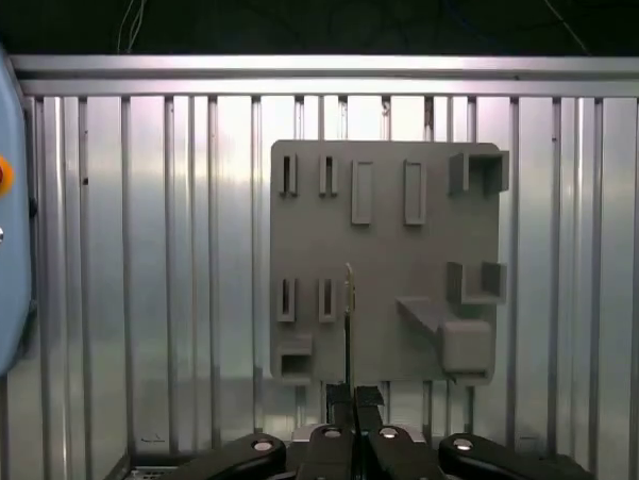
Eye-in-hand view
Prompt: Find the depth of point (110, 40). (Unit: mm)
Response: 1185

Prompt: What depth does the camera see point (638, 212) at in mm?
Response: 388

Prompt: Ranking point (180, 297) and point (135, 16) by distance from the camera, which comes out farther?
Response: point (135, 16)

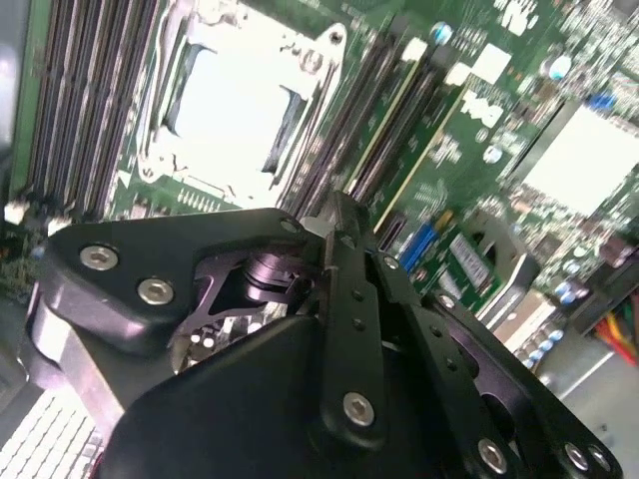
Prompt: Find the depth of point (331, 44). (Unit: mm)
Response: 168

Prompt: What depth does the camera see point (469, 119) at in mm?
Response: 185

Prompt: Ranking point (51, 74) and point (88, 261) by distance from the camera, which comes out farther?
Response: point (51, 74)

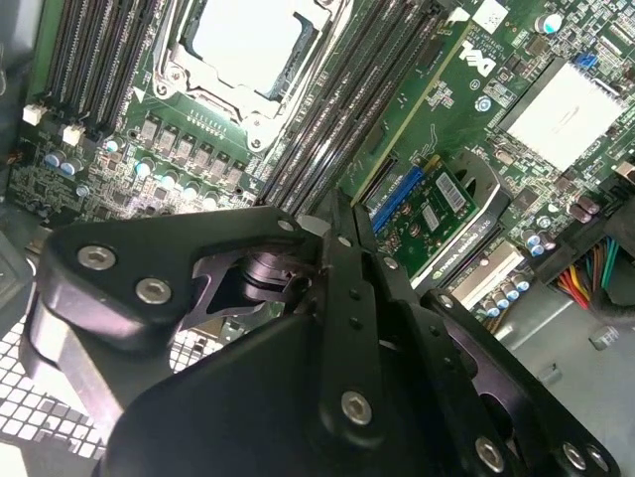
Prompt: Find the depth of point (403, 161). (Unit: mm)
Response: 225

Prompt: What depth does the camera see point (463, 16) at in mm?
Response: 169

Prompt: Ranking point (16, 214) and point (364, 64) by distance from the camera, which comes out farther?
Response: point (16, 214)

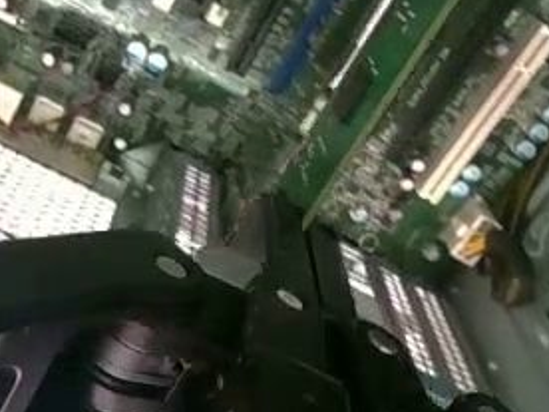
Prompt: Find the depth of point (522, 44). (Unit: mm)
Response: 336

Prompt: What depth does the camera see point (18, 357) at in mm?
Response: 93

